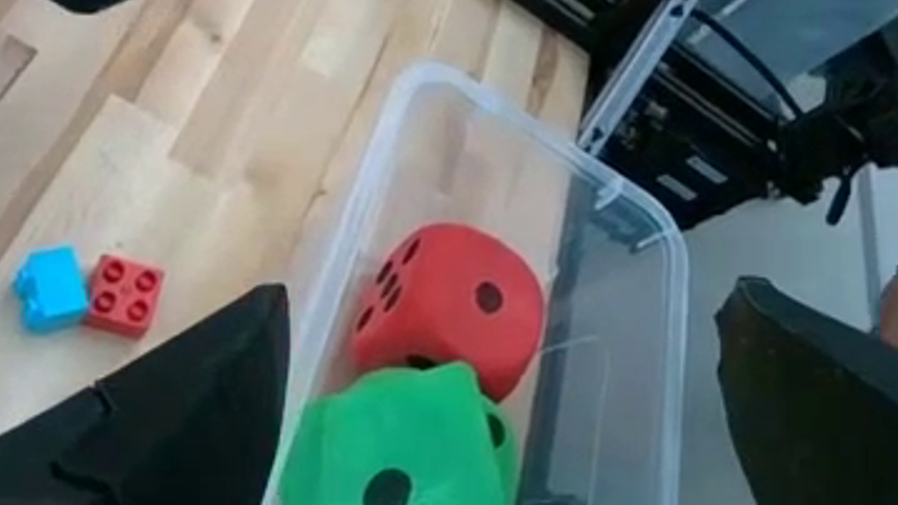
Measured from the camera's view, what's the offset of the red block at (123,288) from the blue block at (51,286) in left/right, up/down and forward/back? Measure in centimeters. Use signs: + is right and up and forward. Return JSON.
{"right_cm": 2.2, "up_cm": -0.5, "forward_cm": 2.9}

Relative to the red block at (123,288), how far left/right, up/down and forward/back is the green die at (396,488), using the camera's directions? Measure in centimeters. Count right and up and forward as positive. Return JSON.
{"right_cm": 13.8, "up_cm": -5.7, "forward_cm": -10.7}

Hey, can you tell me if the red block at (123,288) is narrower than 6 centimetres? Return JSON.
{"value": true}

